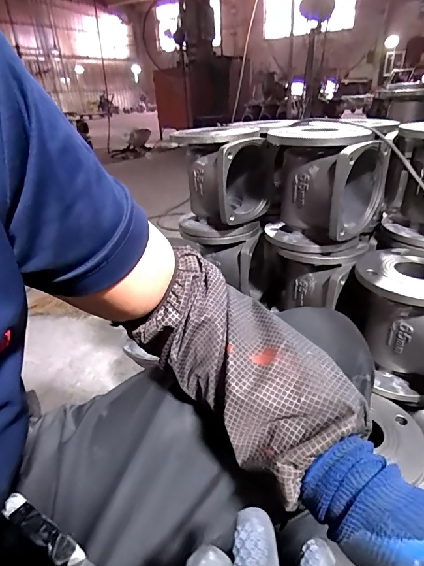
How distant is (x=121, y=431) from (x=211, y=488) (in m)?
0.094

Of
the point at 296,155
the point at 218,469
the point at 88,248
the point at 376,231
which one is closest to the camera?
the point at 88,248

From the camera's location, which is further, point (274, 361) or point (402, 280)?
point (402, 280)

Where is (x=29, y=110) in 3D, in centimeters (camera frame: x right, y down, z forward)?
(-8.9, -8.4, 18.0)

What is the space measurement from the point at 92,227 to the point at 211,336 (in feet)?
0.398

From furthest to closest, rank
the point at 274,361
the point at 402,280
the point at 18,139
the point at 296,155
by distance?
the point at 296,155
the point at 402,280
the point at 274,361
the point at 18,139

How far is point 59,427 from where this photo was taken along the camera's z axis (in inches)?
13.64

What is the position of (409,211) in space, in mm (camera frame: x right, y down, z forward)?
(367, -133, 685)

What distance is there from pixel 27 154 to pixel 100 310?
0.472 feet

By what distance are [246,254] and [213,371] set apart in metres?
0.494

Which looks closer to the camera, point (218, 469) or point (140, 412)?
point (218, 469)

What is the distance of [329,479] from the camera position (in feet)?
0.717

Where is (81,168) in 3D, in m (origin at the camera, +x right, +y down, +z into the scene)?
(-0.076, -0.066, 0.215)

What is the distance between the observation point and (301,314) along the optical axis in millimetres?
378

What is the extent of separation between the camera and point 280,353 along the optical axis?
0.268m

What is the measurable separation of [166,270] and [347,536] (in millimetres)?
203

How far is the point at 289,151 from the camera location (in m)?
0.664

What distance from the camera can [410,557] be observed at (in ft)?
0.588

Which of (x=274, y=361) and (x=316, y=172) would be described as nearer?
(x=274, y=361)

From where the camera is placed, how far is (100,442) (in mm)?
327

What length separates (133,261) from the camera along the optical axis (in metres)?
0.247

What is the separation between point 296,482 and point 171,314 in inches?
5.63

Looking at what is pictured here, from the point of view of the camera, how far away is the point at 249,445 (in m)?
0.261
